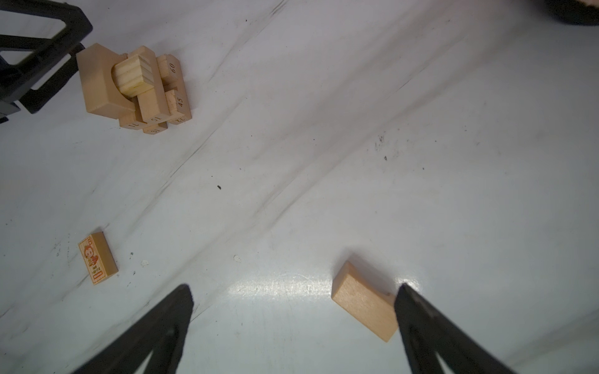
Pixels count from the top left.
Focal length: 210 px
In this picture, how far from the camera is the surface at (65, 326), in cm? 31.8 cm
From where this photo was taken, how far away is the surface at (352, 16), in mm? 220 mm
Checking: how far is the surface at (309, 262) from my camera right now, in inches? 9.1 in
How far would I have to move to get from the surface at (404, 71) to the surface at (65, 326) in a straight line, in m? 0.564 m
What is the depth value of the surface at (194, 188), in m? 0.265 m
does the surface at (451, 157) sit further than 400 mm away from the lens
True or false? false
